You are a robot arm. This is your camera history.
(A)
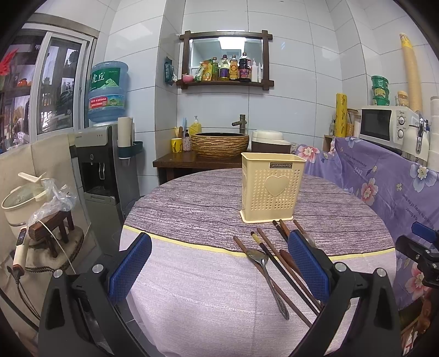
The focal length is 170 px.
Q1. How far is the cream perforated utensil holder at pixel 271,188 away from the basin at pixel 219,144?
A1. About 64.0 centimeters

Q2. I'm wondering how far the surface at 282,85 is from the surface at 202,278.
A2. About 142.0 centimeters

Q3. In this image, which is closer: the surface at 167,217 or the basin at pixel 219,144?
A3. The surface at 167,217

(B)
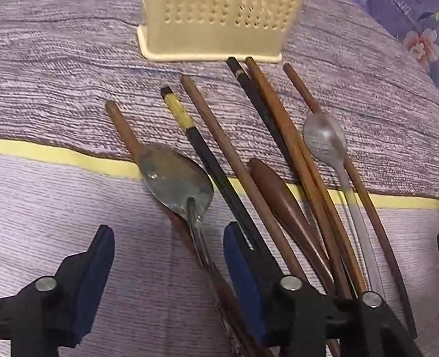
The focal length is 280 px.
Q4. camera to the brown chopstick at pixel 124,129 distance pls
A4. About 16.4 centimeters

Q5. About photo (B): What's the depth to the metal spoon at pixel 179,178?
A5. About 15.2 centimeters

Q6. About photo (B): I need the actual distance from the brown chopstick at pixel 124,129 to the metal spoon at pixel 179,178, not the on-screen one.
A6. About 4.8 centimeters

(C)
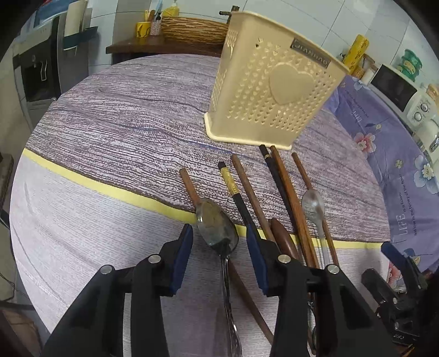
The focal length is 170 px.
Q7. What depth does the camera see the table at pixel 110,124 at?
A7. About 17.4 centimeters

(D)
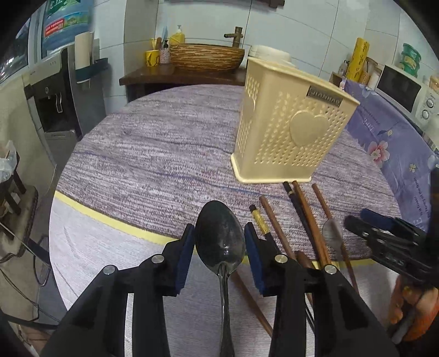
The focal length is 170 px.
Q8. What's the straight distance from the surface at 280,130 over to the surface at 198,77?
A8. About 61.0 centimeters

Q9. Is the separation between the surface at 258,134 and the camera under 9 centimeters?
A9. No

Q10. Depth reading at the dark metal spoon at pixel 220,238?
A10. About 10.6 centimeters

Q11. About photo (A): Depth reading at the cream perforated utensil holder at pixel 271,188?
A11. About 35.7 centimeters

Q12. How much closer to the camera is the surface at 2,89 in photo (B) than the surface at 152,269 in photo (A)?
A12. 8.7 centimeters

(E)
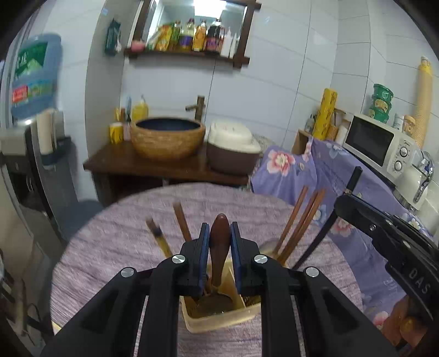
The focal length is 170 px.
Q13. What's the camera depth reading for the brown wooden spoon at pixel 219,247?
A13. About 11.7 centimeters

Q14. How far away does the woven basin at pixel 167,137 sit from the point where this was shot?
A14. About 64.0 centimeters

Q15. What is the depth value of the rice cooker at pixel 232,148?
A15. About 63.3 centimeters

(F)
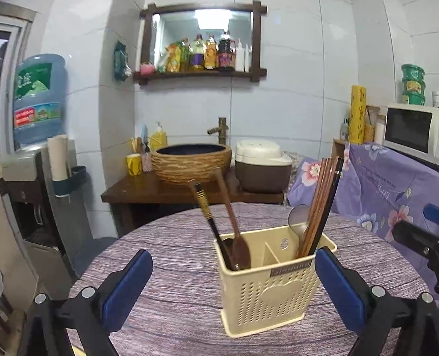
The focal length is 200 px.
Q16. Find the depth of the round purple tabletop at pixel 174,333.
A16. About 23.5 centimeters

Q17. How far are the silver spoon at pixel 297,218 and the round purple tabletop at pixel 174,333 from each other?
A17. About 25.5 centimeters

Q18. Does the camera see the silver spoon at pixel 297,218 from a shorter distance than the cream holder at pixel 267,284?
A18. No

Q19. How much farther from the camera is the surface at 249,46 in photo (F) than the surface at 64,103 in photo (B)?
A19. 85.5 centimeters

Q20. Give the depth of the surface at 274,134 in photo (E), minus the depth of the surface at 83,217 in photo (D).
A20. 98.2 centimeters

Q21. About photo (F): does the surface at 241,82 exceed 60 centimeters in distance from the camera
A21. Yes

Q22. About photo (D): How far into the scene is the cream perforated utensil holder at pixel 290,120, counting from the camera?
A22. About 15.8 centimeters

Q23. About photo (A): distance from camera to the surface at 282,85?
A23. About 114.0 centimeters

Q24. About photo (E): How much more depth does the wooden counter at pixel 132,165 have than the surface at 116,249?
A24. About 34.4 centimeters

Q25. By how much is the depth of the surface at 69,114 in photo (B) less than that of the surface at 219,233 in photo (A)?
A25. 18.9 centimeters

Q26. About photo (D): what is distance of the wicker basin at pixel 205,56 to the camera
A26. About 56.2 centimeters

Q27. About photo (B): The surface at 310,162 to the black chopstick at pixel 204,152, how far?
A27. About 7.1 centimeters

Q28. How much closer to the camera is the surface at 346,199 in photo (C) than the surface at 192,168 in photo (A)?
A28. 74.7 centimeters

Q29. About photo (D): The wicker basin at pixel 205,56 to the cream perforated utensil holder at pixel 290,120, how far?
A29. About 63.8 centimeters

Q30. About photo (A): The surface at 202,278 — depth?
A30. About 23.7 centimeters

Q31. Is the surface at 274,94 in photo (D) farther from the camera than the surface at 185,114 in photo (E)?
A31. No

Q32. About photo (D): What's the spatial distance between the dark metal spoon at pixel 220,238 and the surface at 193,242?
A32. About 2.1 centimeters

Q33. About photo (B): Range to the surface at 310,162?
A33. About 18.3 centimeters

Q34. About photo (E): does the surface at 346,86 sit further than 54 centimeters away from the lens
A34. Yes

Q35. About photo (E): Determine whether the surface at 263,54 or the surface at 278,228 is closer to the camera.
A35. The surface at 278,228

